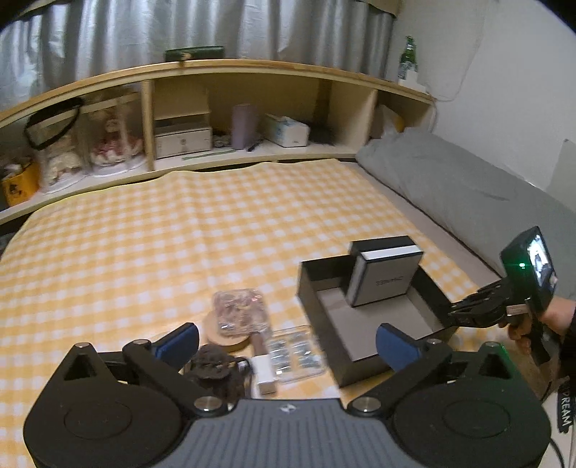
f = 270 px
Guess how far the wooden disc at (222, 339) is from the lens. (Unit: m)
0.340

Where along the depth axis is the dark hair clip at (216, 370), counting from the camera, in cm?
27.0

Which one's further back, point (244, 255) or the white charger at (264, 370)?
point (244, 255)

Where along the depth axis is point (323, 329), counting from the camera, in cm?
34.3

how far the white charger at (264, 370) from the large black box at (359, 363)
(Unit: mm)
112

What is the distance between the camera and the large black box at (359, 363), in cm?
27.8

